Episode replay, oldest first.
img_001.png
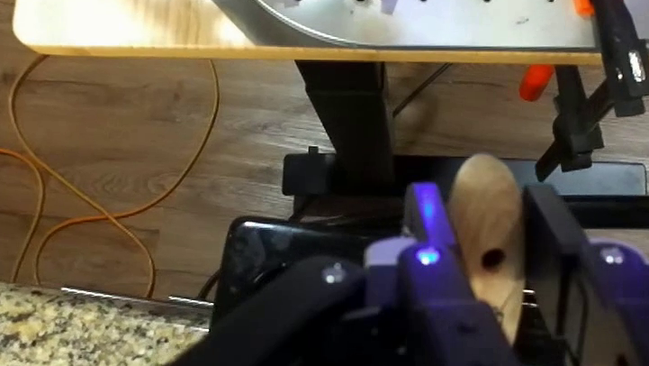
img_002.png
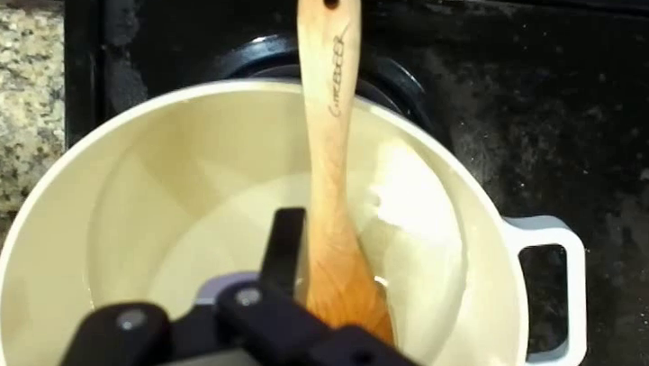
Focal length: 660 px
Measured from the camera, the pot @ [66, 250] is 35.6cm away.
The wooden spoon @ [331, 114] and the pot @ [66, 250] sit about 18.2cm from each other.
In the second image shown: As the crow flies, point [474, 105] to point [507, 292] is 14.6cm.
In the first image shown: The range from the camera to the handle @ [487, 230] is 16.0cm.
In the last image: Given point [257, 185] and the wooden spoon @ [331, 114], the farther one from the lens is point [257, 185].
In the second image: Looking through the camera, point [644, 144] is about 40.9cm away.
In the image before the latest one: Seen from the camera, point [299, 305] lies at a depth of 11.1cm.
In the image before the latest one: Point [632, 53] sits 35.7cm from the camera.
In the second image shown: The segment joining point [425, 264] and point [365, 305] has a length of 8.7cm.
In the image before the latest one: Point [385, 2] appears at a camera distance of 41.7cm.
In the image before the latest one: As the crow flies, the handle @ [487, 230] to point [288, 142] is 120.6cm.
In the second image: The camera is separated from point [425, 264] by 39.3cm.
